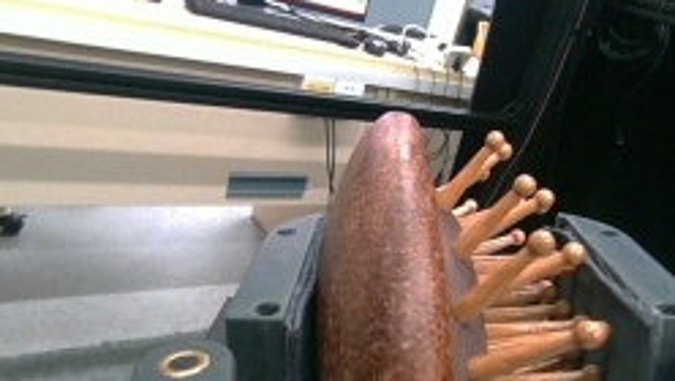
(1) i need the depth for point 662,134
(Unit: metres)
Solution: 1.284 metres
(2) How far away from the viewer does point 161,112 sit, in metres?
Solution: 1.295 metres
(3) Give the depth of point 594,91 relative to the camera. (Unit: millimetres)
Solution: 1356 millimetres
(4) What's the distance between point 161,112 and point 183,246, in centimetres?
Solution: 64.3 centimetres
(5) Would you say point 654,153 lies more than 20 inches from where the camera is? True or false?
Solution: True
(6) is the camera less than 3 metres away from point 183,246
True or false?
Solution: True
